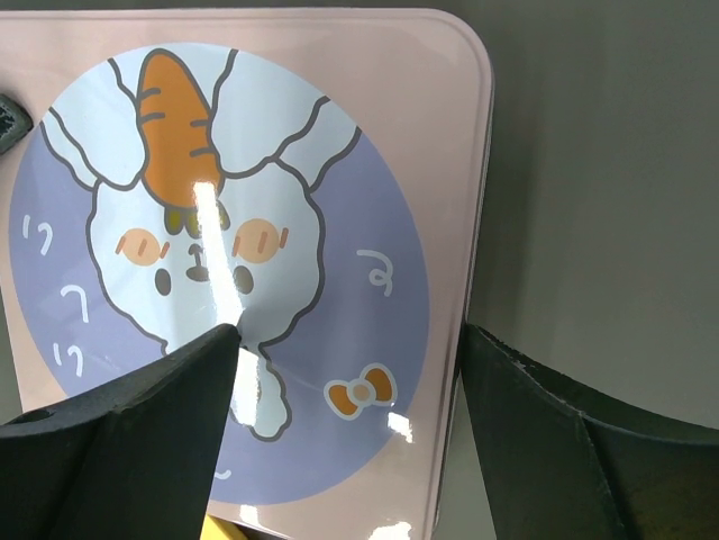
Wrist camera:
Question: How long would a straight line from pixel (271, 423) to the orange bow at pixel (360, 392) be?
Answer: I'd say 36 mm.

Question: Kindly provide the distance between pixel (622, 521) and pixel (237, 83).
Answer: Best guess: 136 mm.

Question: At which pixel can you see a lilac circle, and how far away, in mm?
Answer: (382, 203), 127 mm

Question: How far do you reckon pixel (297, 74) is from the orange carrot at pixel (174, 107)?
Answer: ~42 mm

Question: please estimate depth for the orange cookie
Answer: This photo doesn't show any orange cookie.

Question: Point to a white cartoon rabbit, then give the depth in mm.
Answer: (203, 249), 145 mm

